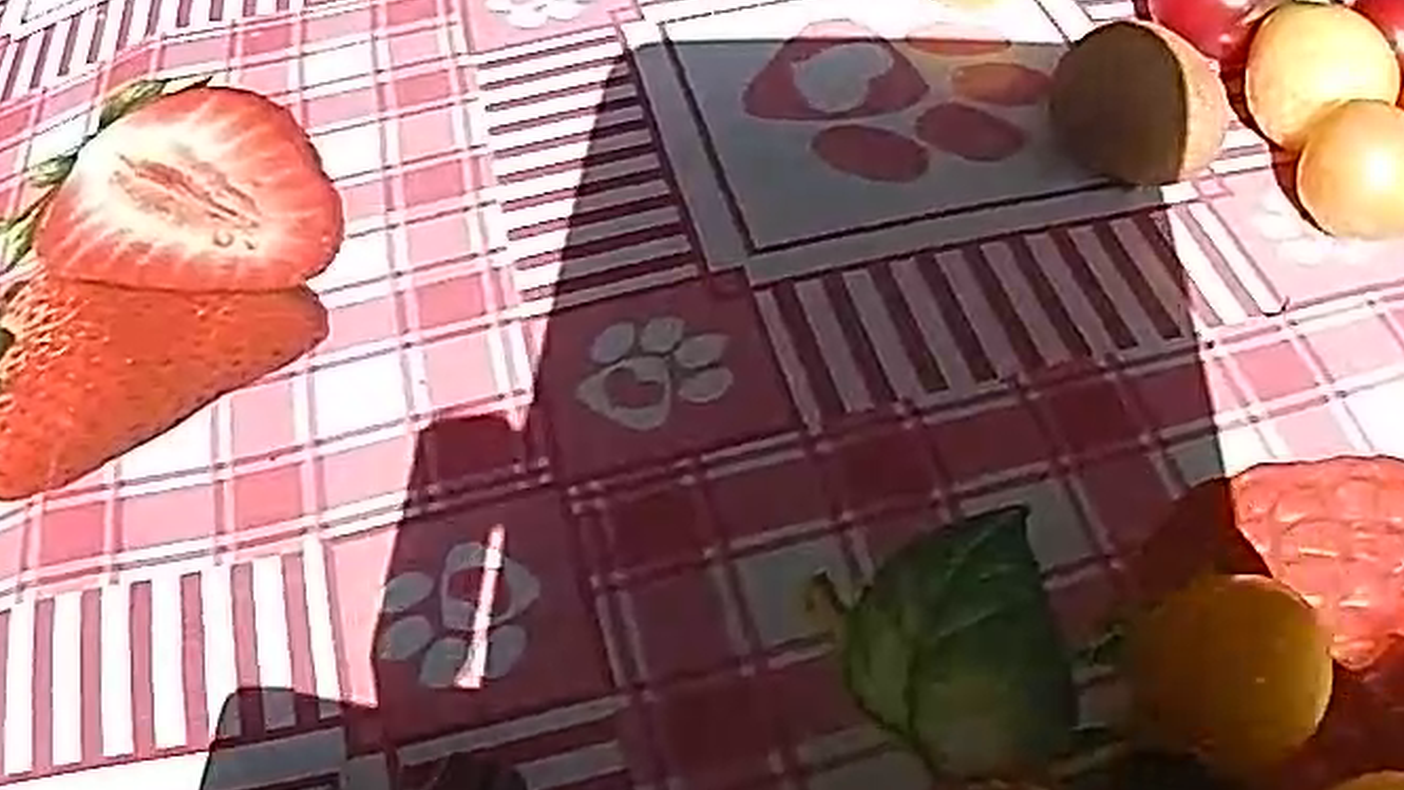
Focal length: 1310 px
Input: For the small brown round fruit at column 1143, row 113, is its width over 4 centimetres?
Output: no
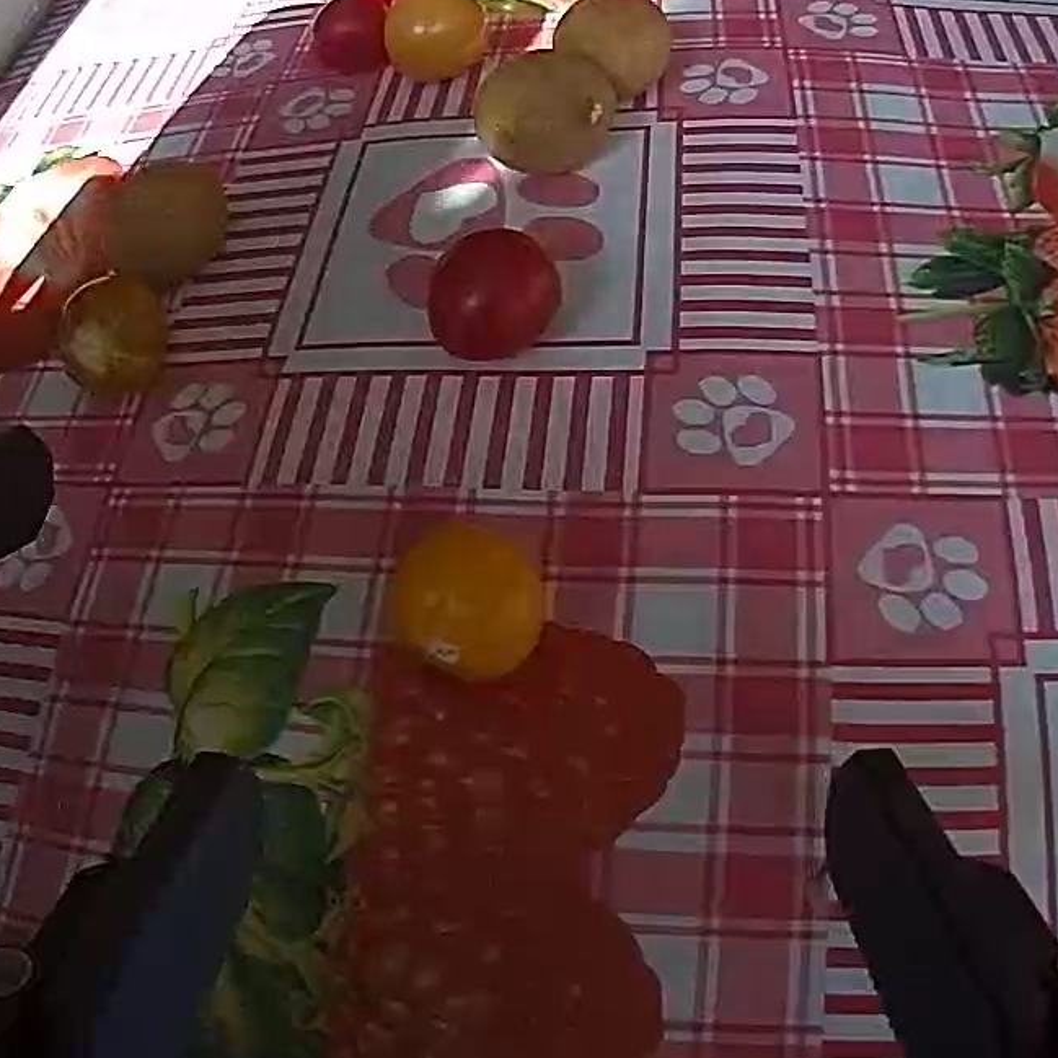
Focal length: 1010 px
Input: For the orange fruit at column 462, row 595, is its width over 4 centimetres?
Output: no
